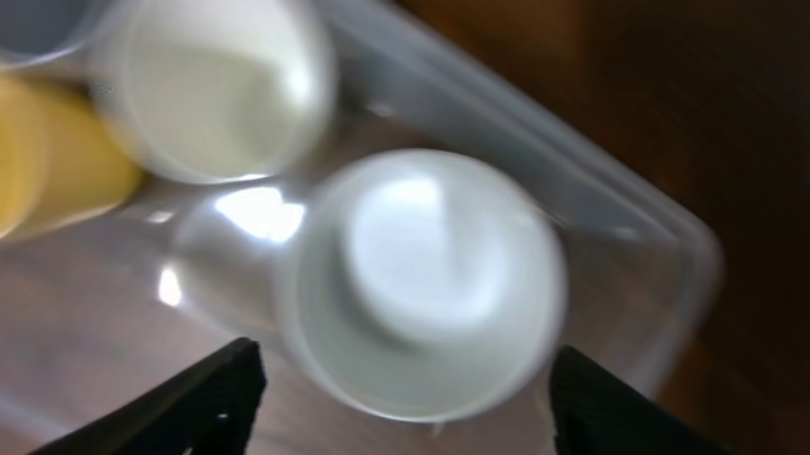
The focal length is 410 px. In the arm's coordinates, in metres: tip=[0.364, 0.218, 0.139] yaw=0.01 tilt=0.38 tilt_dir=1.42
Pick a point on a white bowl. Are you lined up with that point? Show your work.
White bowl: at (423, 285)
Spot straight below the gripper: (387, 280)
Gap right in the picture ≈ 0.019 m
Gap up in the picture ≈ -0.003 m
Picture right, in the arm's axes = (cos(yaw), sin(yaw)) = (cos(0.01), sin(0.01)) = (1.000, 0.010)
Picture up, in the arm's axes = (-sin(yaw), cos(yaw)) = (-0.010, 1.000)
Move = gap right × picture right + gap up × picture up = 0.019 × (1.000, 0.010) + (-0.003) × (-0.010, 1.000) = (0.019, -0.003) m
New position = tip + move = (0.364, 0.218) + (0.019, -0.003) = (0.383, 0.215) m
Length of the move = √(0.019² + (-0.003)²) = 0.019 m
Lined up (within 0.02 m)? 0.019 < 0.02, so yes
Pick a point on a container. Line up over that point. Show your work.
Container: at (158, 290)
Spot straight below the gripper: (387, 280)
Gap right in the picture ≈ -0.133 m
Gap up in the picture ≈ -0.012 m
Picture right, in the arm's axes = (cos(yaw), sin(yaw)) = (cos(0.01), sin(0.01)) = (1.000, 0.010)
Picture up, in the arm's axes = (-sin(yaw), cos(yaw)) = (-0.010, 1.000)
Move = gap right × picture right + gap up × picture up = -0.133 × (1.000, 0.010) + (-0.012) × (-0.010, 1.000) = (-0.133, -0.013) m
New position = tip + move = (0.364, 0.218) + (-0.133, -0.013) = (0.231, 0.205) m
Length of the move = √((-0.133)² + (-0.013)²) = 0.134 m
Lined up before moving (within 0.02 m)? 0.134 ≥ 0.02, so no
